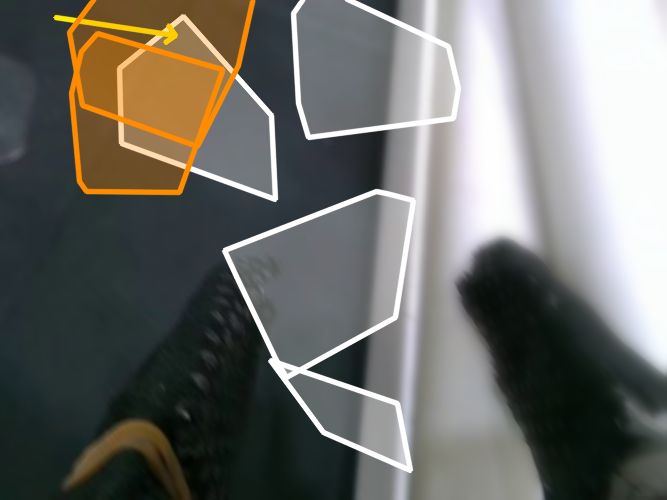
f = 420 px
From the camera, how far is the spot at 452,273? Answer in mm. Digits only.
108
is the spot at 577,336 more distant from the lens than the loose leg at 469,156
no
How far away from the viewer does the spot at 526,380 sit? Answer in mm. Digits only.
72
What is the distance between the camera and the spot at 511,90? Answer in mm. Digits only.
128
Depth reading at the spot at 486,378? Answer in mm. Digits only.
99
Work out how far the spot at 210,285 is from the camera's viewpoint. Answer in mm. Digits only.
81
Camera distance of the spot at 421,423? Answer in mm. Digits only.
97
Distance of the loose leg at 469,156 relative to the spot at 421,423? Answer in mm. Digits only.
73
